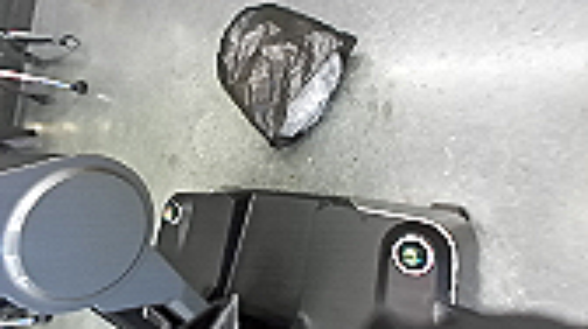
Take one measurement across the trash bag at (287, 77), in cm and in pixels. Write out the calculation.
Actual span ≈ 30.1 cm
Edge pixels: (223, 46), (326, 97)
Apparent span = √((326 - 223)² + (97 - 46)²) = 115 px
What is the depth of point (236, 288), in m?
0.640
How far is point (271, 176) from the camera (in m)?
0.939
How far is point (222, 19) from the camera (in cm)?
115.3
